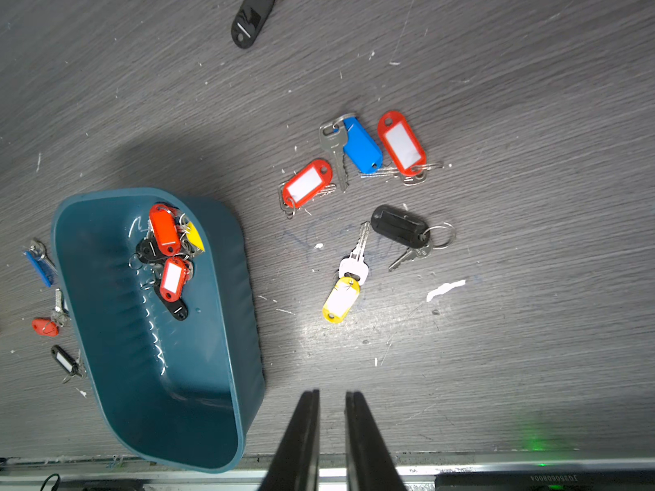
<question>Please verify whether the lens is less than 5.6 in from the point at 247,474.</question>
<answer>No</answer>
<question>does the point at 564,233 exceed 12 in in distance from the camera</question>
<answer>No</answer>
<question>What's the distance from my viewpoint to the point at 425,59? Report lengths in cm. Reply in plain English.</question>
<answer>The distance from the camera to the point at 425,59 is 19.3 cm.</answer>
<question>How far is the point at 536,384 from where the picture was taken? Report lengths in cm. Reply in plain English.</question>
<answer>The range from the camera to the point at 536,384 is 21.8 cm.</answer>
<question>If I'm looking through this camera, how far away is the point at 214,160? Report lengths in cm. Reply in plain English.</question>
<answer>The camera sees the point at 214,160 at a depth of 26.6 cm.</answer>
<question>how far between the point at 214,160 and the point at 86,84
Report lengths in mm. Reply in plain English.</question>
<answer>The distance from the point at 214,160 to the point at 86,84 is 163 mm.</answer>
